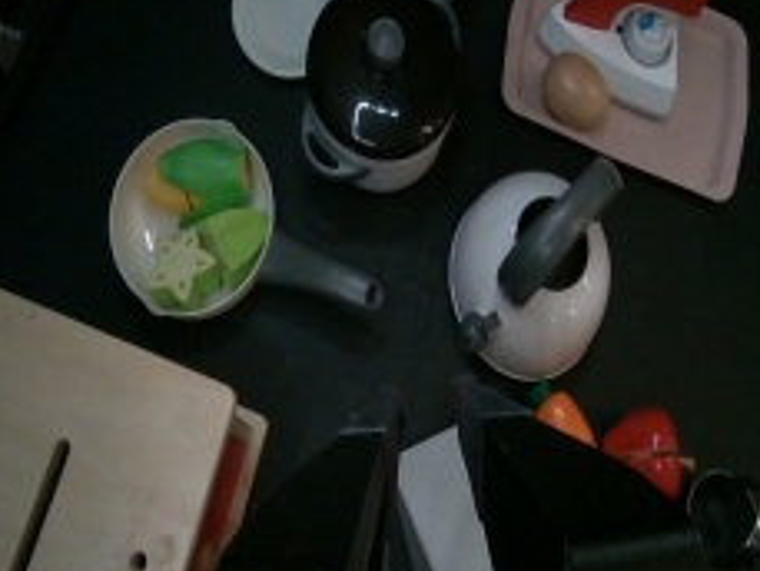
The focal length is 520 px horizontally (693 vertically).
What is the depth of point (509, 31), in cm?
45.1
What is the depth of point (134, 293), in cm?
38.3
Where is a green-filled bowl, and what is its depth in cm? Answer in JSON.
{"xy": [194, 214], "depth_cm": 37.2}
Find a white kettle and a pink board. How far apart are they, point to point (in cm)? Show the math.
White kettle: at (535, 270), depth ≈ 30.1 cm
Pink board: at (708, 97), depth ≈ 46.0 cm
Difference in the image plane ≈ 23.0 cm
Depth difference = 46.0 − 30.1 = 15.9 cm
Total distance = √(difference in the image plane² + depth difference²) = √(23.0² + 15.9²) = 28.0 cm
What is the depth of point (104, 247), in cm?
38.7
